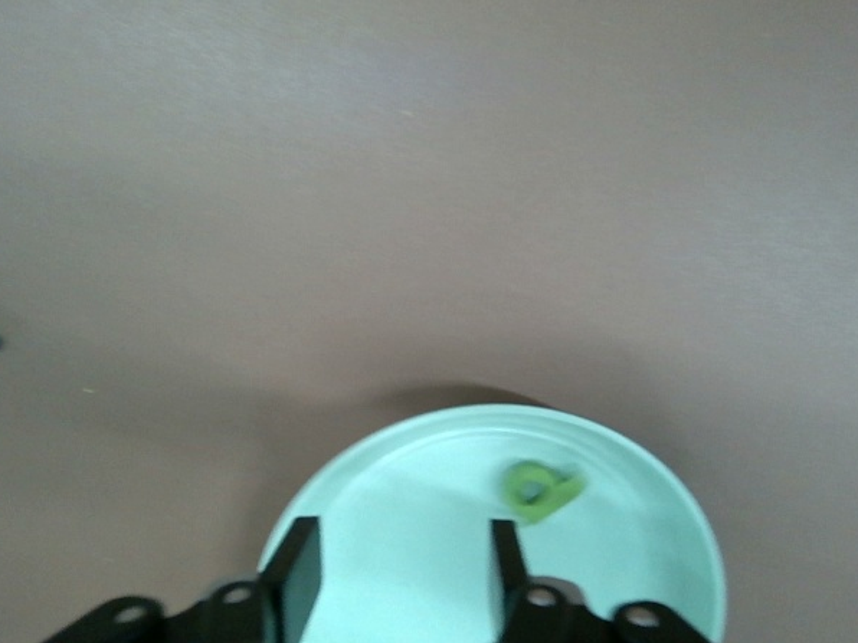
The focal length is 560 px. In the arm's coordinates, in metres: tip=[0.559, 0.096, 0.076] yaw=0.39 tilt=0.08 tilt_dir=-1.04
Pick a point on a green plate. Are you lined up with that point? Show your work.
Green plate: at (658, 532)
Going straight down, the gripper lands at: (414, 455)
Error right in the image ≈ 0.105 m
Error up in the image ≈ -0.037 m
Image right, in the arm's axes = (cos(yaw), sin(yaw)) = (cos(0.39), sin(0.39)) = (0.925, 0.380)
Image up, in the arm's axes = (-sin(yaw), cos(yaw)) = (-0.380, 0.925)
Move = error right · image right + error up · image up = 0.105 · (0.925, 0.380) + (-0.037) · (-0.380, 0.925) = (0.111, 0.006) m
New position = tip + move = (0.559, 0.096) + (0.111, 0.006) = (0.670, 0.102) m
Distance to move = √(0.111² + 0.006²) = 0.111 m
Lined up (within 0.02 m)? 0.111 ≥ 0.02, so no
